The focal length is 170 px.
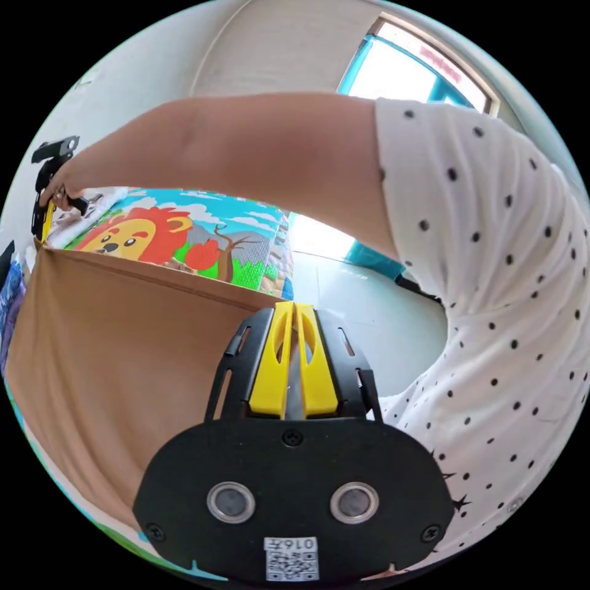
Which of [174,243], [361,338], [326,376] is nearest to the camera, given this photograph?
[326,376]

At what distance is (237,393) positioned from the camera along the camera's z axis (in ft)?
0.208

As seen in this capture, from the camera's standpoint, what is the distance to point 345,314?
1394 mm

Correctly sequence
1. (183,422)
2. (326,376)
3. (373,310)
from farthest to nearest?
1. (373,310)
2. (183,422)
3. (326,376)

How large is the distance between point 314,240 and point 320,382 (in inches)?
76.70

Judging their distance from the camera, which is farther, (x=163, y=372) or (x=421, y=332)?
(x=421, y=332)

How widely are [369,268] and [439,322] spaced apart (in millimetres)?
1178

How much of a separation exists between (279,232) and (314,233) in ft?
4.835

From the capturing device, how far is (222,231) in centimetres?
39.3

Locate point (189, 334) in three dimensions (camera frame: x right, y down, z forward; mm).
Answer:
(-144, 45, 206)

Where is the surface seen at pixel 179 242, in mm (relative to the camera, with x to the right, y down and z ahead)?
(-266, -132, 329)

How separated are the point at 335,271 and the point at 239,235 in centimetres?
148.4

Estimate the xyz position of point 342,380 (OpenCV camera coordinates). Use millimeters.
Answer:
(20, 35, 70)

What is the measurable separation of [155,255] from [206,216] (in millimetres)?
207

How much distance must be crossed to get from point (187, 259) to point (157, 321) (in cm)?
15.7

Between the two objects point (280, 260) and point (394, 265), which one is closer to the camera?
point (280, 260)

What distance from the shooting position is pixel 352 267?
6.336 ft

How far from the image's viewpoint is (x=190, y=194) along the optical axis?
502 millimetres

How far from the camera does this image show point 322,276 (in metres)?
1.658

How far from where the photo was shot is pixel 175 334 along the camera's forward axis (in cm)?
19.7

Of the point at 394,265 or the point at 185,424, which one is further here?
the point at 394,265

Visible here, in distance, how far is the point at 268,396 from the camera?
0.064 metres

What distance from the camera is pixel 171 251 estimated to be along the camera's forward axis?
30.5 cm
